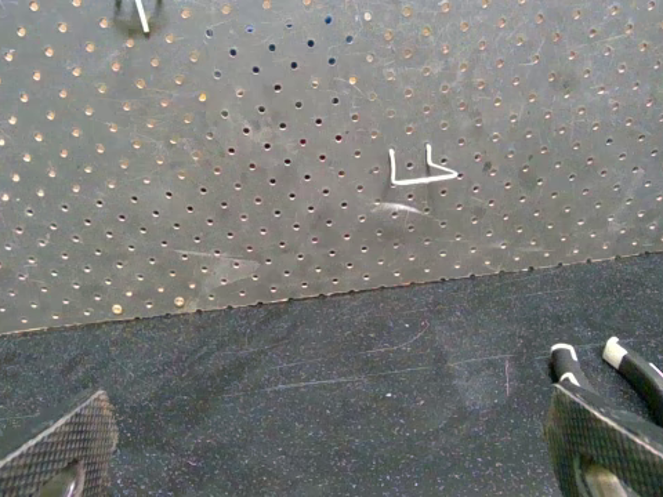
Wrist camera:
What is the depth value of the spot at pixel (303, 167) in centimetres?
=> Roughly 33.1 centimetres.
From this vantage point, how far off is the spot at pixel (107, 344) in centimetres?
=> The depth is 34.7 centimetres.
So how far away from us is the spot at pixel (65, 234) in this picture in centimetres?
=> That's 33.5 centimetres.
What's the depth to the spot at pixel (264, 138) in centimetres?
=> Maybe 31.9 centimetres.
